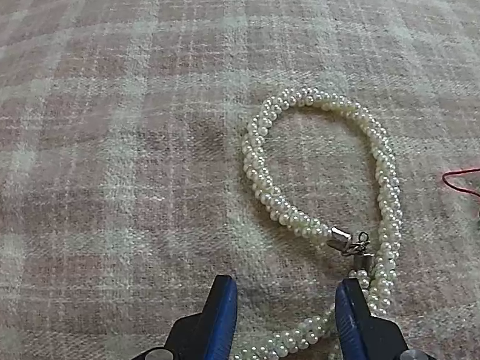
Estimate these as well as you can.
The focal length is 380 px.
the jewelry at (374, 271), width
About 3.2 inches.
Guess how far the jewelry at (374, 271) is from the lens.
About 5.4 inches.
